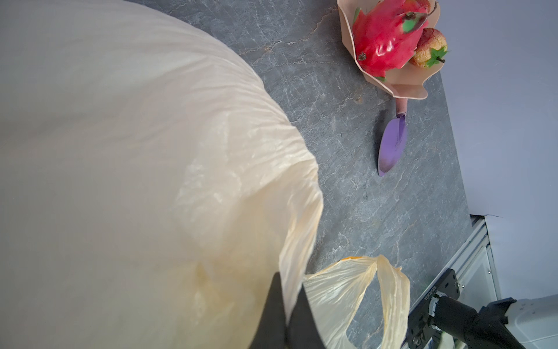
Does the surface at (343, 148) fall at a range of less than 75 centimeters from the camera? yep
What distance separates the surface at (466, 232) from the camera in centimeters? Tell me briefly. Depth: 51.3 centimeters.
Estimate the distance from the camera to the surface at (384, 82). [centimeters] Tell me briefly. Approximately 32.2 centimeters.
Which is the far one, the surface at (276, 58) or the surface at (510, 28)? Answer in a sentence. The more distant is the surface at (510, 28).
